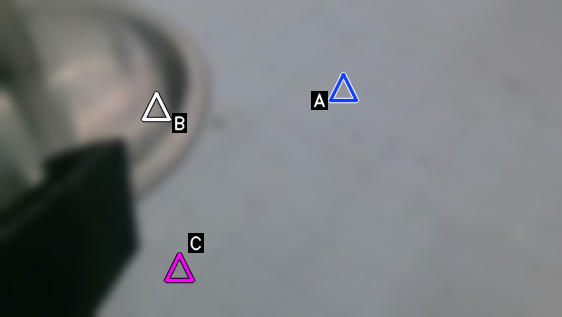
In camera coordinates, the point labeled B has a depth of 215 millimeters.
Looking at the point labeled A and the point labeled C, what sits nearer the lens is the point labeled C.
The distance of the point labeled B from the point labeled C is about 75 millimeters.
